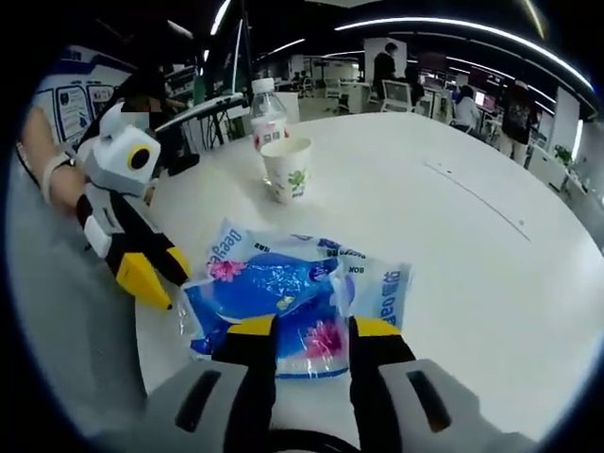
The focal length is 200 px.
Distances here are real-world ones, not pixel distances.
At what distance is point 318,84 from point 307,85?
0.30m

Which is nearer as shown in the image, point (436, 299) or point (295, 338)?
point (295, 338)

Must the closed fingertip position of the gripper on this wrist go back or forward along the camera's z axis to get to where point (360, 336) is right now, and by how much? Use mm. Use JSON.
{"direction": "back", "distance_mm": 41}

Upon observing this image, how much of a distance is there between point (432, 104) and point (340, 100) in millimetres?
2011

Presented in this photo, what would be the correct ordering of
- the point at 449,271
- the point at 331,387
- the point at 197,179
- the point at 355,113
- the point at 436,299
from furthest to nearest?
the point at 355,113
the point at 197,179
the point at 449,271
the point at 436,299
the point at 331,387

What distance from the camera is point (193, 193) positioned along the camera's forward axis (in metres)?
0.34

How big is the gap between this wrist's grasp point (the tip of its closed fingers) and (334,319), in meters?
0.02

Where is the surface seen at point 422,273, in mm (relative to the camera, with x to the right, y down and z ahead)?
(119, 46, 186)

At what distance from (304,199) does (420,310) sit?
212mm

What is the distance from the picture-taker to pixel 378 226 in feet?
0.79

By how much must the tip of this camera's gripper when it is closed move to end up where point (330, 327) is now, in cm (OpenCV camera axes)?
(0.4, 1.8, 0.9)

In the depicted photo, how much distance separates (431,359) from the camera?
0.12 metres

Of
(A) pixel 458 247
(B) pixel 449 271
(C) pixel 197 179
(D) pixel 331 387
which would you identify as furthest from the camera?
(C) pixel 197 179

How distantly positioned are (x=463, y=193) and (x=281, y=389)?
40.0 cm

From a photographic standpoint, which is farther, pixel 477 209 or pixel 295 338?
pixel 477 209

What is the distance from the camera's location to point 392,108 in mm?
2208

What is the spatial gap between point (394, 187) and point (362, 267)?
0.18m

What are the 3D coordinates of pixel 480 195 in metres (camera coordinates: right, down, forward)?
(0.335, -0.067, 0.282)

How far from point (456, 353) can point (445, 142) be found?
635 mm

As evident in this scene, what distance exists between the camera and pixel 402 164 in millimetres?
363

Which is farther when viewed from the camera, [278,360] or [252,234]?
[252,234]

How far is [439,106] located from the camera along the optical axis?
2.37 metres

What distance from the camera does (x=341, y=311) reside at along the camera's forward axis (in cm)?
13.5

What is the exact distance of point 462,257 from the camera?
0.19 meters

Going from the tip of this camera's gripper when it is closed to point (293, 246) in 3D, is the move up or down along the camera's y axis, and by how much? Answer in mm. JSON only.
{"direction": "up", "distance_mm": 37}

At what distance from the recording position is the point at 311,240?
22.3 cm

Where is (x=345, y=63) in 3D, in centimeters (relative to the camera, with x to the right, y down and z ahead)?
(90.5, -423.5, 370.5)
